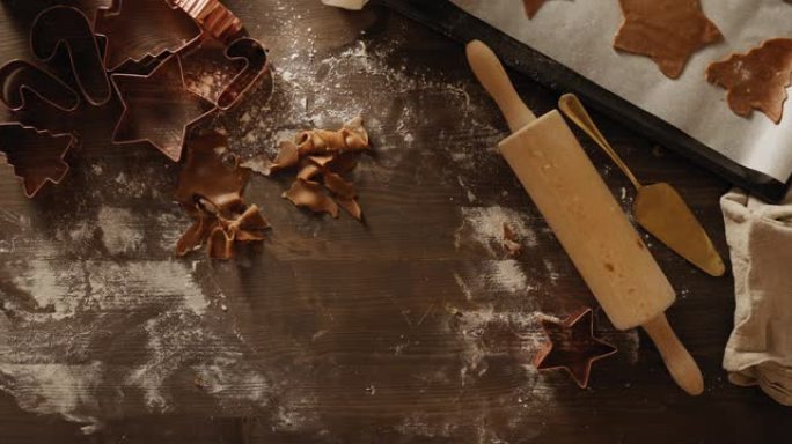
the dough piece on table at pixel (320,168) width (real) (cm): 8.7
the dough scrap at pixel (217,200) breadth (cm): 7.2
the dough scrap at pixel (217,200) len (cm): 12.4
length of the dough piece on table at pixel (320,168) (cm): 12.2
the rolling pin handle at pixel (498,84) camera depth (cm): 108.8
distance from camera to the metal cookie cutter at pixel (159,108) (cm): 115.7
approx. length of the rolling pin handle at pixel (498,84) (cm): 9.3
